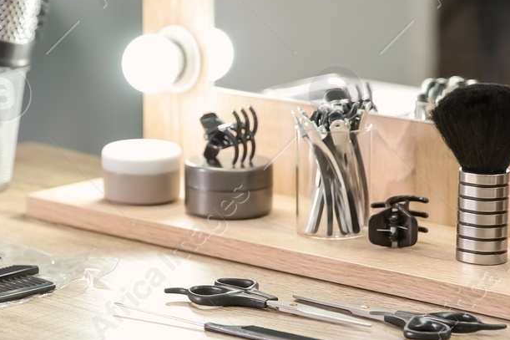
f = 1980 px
**I'd like the real length of the hairdressing scissors at pixel <412, 320>, please.**
0.15 meters

